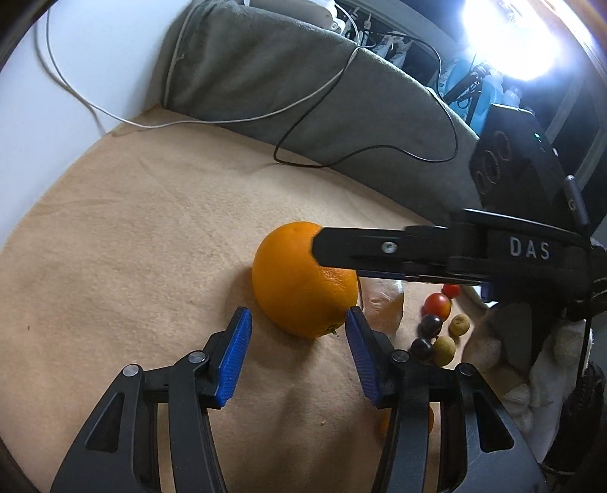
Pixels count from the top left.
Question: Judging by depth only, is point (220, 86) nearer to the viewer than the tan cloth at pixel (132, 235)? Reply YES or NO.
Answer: NO.

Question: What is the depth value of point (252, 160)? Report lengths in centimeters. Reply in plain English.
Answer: In camera coordinates, point (252, 160) has a depth of 25.9 cm.

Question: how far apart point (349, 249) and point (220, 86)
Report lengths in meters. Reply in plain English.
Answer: As the crow flies, point (349, 249) to point (220, 86) is 0.299 m.

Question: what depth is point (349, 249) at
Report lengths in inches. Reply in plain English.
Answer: In camera coordinates, point (349, 249) has a depth of 3.8 in.

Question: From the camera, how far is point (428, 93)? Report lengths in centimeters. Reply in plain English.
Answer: Point (428, 93) sits 23.3 cm from the camera.

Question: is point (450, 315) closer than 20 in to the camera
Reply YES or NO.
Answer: YES.

